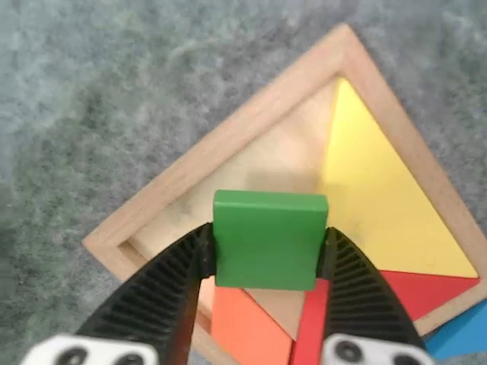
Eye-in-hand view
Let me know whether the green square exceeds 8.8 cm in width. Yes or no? no
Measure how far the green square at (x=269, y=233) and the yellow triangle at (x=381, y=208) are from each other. 5.0 cm
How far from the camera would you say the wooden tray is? 13.3 cm
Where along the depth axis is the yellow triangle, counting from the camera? 13.6 cm
